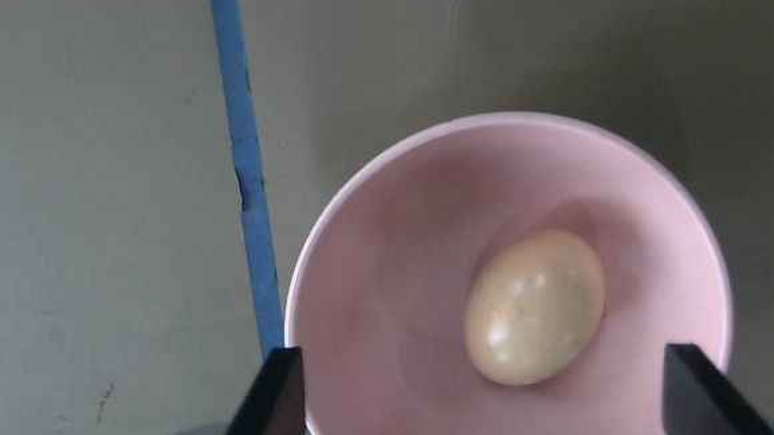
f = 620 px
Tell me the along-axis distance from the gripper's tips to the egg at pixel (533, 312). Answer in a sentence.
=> The along-axis distance from the fingertips to the egg at pixel (533, 312) works out to 4.7 centimetres.
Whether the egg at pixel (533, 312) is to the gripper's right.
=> Yes.
